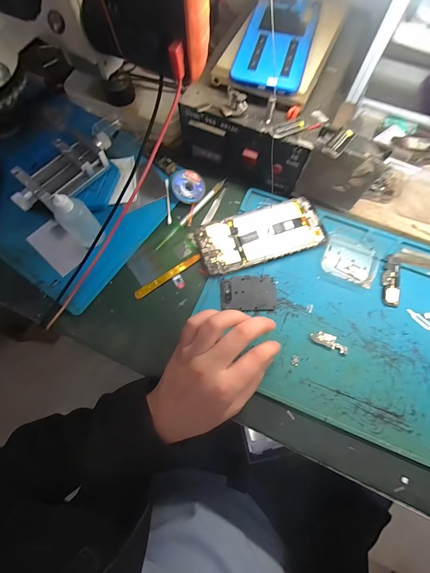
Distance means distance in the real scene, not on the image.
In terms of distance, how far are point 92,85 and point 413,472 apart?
2.084 feet

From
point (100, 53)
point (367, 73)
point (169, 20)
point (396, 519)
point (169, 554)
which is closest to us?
point (169, 20)

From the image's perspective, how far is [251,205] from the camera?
0.354 meters

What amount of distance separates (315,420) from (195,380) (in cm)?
14.4

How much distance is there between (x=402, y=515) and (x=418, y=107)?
4.007ft

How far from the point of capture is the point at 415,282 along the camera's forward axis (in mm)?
319

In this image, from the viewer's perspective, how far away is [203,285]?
32.3cm

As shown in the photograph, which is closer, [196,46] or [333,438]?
[196,46]

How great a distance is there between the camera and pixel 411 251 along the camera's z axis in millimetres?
336

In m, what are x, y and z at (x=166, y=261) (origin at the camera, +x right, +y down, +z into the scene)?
(-0.063, -0.033, 0.332)

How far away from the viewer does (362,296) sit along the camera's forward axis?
317 millimetres

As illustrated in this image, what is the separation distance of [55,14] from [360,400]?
1.594 ft

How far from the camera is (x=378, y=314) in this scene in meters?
0.310

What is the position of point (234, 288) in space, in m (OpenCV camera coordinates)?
(0.024, 0.002, 0.316)

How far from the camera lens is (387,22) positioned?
1.052 ft

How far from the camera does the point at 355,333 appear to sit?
302mm

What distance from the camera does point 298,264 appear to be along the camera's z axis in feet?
1.074

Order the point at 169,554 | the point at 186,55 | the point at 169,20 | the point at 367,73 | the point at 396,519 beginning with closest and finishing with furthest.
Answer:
the point at 169,20 → the point at 186,55 → the point at 169,554 → the point at 367,73 → the point at 396,519

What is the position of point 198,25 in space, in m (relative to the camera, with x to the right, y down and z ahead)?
(-0.013, -0.202, 0.200)

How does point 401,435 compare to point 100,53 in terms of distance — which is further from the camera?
point 100,53

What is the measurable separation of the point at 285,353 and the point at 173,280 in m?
0.162

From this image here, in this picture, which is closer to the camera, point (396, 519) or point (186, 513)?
point (186, 513)

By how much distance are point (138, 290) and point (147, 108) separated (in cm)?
28.1
